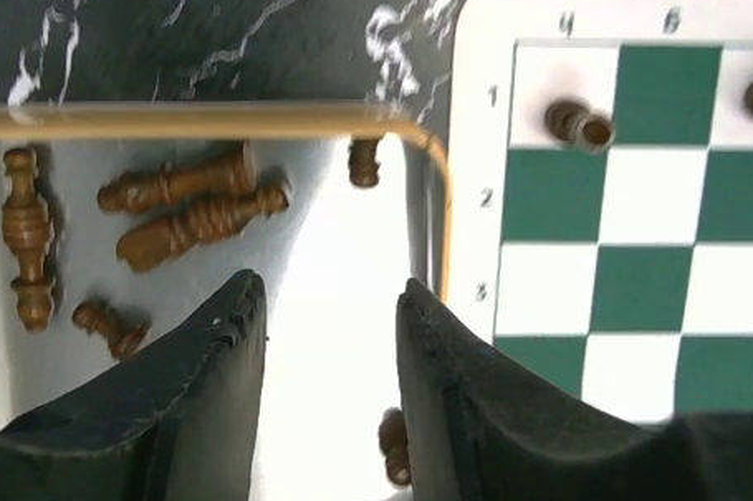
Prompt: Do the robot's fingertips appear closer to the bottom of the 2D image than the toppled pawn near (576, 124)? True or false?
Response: True.

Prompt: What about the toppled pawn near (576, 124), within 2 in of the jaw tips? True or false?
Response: False.

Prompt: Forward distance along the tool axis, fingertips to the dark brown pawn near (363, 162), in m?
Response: That'd be 0.089 m.

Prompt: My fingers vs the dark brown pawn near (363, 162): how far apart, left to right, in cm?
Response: 1.1 cm right, roughly.

